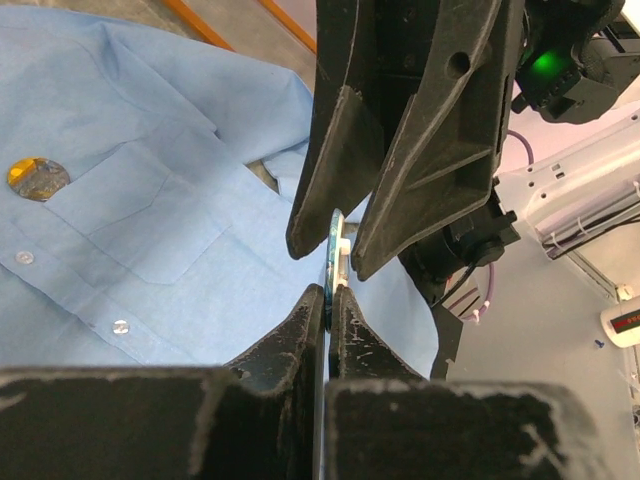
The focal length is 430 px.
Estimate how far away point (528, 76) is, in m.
0.265
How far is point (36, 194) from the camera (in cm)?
35.9
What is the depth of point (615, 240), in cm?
97.1
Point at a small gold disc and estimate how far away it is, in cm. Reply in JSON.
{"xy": [37, 178], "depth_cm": 36.6}
